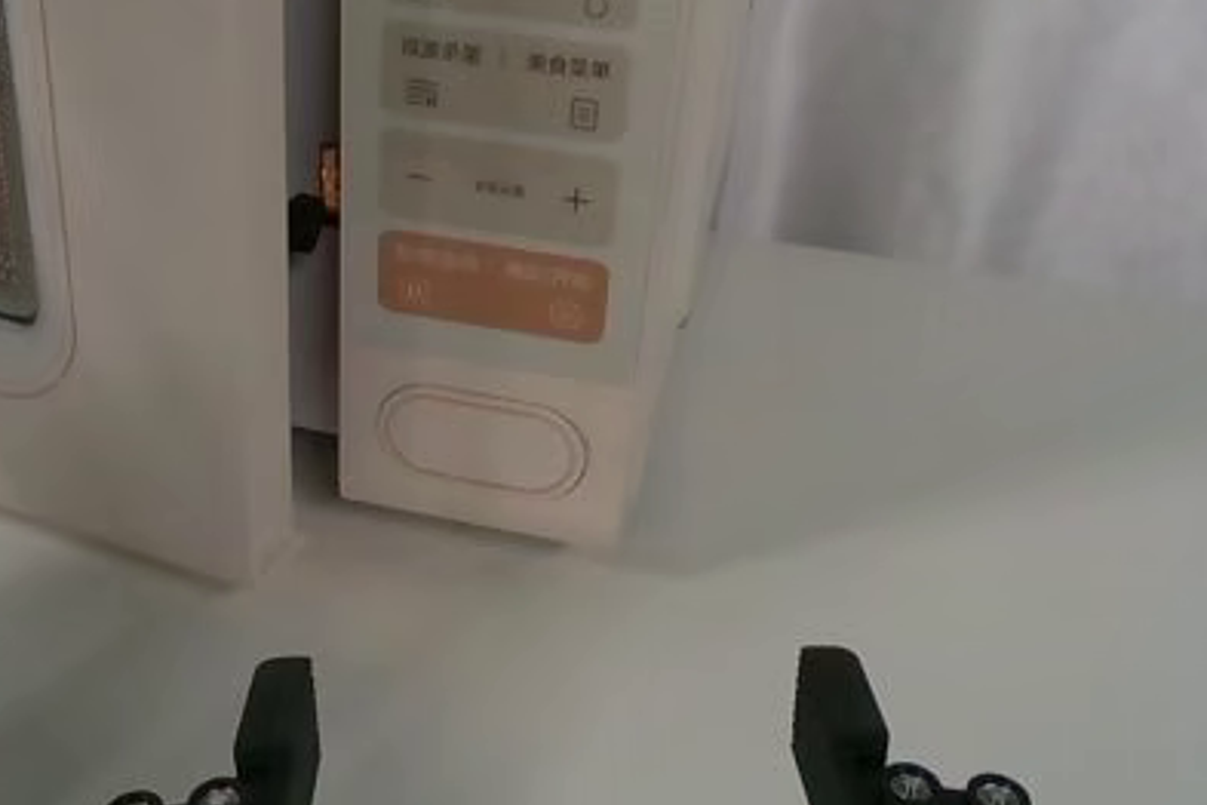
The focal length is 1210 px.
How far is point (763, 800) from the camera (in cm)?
27.8
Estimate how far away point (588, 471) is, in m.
0.32
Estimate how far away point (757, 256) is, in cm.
54.5
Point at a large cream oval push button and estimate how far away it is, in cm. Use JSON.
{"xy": [489, 440], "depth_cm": 32.6}
